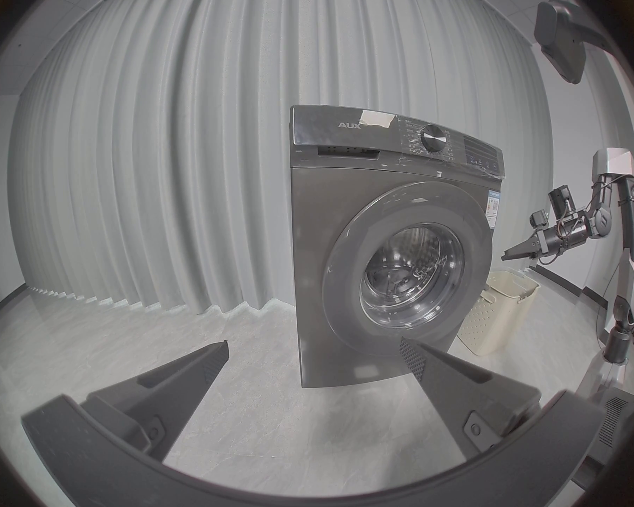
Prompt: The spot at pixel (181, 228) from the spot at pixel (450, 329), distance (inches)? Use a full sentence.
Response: distance from the spot at pixel (181, 228) to the spot at pixel (450, 329) is roughly 49.3 inches

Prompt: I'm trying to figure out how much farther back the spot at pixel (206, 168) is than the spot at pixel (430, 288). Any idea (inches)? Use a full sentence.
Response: The extra depth of the spot at pixel (206, 168) over the spot at pixel (430, 288) is 7.6 inches.

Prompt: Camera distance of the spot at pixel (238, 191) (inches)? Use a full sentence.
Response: The estimated depth of the spot at pixel (238, 191) from the camera is 30.6 inches.

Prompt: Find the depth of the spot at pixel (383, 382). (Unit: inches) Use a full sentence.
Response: Along the camera's viewing axis, the spot at pixel (383, 382) is 23.7 inches out.

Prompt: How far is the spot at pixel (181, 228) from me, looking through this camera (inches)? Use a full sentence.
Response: Relative to the camera, the spot at pixel (181, 228) sits at a depth of 30.9 inches.

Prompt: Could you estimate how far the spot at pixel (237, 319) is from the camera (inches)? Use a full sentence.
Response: The spot at pixel (237, 319) appears at a camera distance of 36.9 inches.

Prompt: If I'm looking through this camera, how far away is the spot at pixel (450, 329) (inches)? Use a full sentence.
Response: The distance between the camera and the spot at pixel (450, 329) comes out to 21.4 inches.

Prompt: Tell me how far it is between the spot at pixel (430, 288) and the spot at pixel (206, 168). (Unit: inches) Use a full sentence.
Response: Measured point to point, the spot at pixel (430, 288) and the spot at pixel (206, 168) are 41.0 inches apart.

